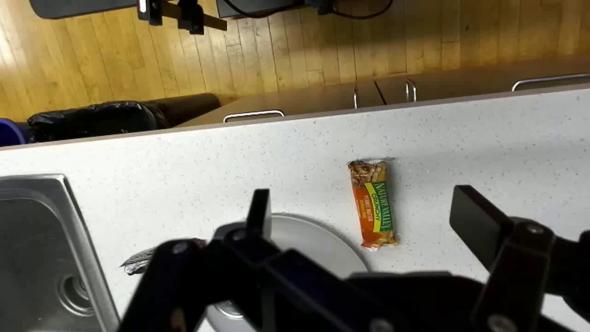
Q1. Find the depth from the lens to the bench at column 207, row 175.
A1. 45.9 centimeters.

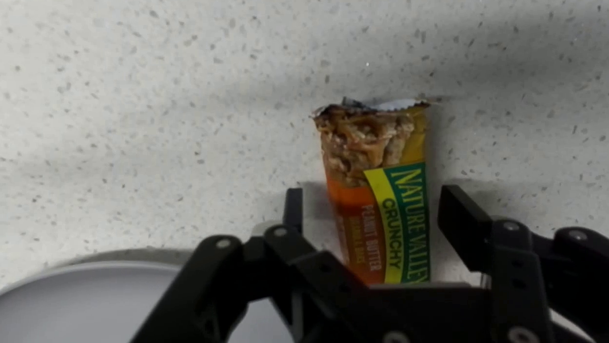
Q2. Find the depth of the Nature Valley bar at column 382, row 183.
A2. 14.6 centimeters.

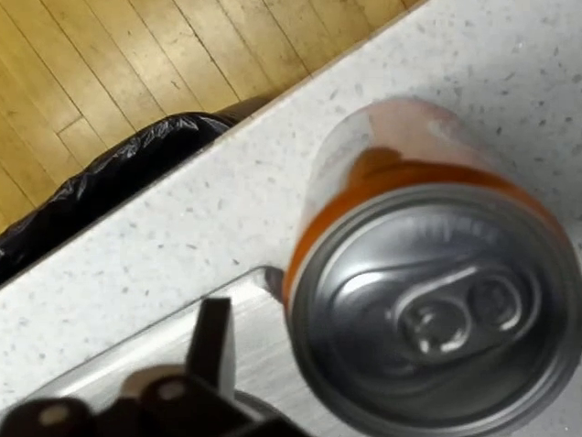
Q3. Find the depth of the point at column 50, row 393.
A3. 25.3 centimeters.

